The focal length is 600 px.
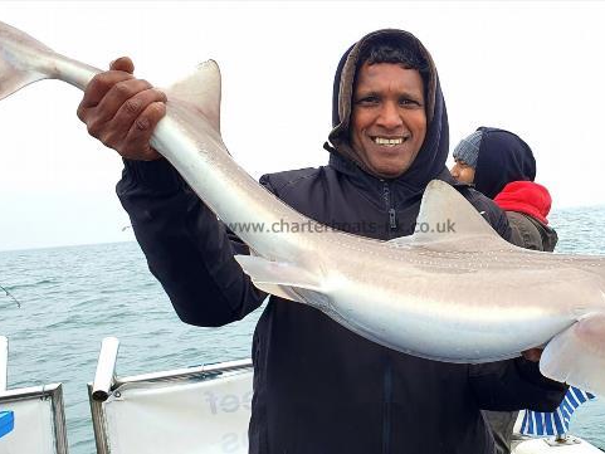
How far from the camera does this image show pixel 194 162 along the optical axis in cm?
220

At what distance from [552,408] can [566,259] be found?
0.71 metres

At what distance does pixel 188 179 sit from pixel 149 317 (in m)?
21.2

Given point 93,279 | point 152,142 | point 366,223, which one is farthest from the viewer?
point 93,279

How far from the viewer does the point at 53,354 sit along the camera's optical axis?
672 inches

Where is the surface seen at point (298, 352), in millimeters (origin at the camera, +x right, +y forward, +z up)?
(-14, 2509, -529)

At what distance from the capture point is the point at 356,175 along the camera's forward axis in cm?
291

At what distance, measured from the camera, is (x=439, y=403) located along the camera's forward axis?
98.2 inches

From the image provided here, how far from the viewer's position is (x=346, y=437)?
7.90 ft

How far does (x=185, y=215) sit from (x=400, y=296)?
2.87 feet

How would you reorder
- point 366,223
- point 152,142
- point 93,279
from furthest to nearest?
point 93,279 → point 366,223 → point 152,142

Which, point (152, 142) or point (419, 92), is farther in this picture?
point (419, 92)

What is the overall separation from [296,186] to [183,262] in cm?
78

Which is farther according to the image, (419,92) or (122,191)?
(419,92)

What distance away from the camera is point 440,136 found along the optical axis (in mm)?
3057

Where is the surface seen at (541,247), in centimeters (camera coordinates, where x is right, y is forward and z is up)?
(158, 383, -13)

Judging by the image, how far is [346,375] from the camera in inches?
96.3

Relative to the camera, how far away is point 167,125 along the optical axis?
87.3 inches

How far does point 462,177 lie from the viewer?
4.85 m

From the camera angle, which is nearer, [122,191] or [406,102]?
[122,191]

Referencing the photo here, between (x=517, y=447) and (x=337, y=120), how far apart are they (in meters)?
3.42

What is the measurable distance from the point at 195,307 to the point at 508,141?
318cm

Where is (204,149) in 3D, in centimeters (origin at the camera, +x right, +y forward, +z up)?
(-36, 223, 29)
